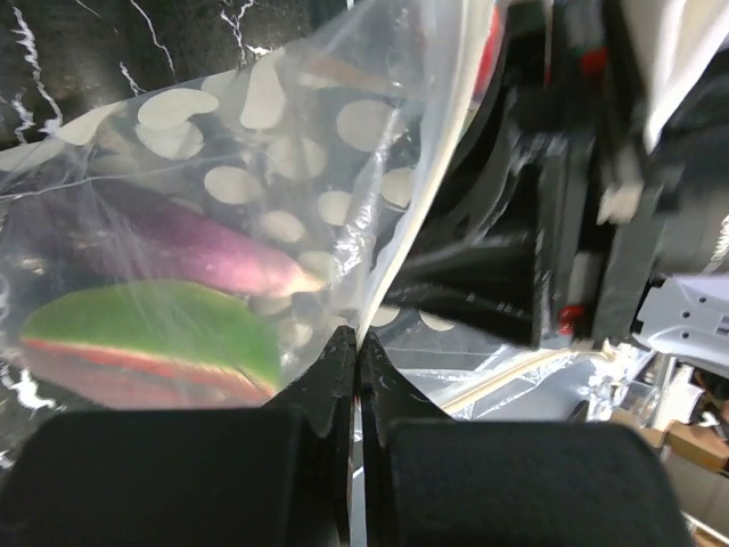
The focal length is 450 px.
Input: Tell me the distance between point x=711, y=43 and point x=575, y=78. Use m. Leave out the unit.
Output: 0.024
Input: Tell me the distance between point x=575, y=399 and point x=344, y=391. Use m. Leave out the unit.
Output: 0.857
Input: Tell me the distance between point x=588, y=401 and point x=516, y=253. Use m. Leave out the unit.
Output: 0.855
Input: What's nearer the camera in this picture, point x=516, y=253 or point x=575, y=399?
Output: point x=516, y=253
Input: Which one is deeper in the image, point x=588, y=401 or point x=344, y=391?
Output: point x=588, y=401
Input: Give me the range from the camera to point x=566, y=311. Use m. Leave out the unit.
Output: 0.147
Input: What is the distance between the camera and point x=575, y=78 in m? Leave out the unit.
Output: 0.099
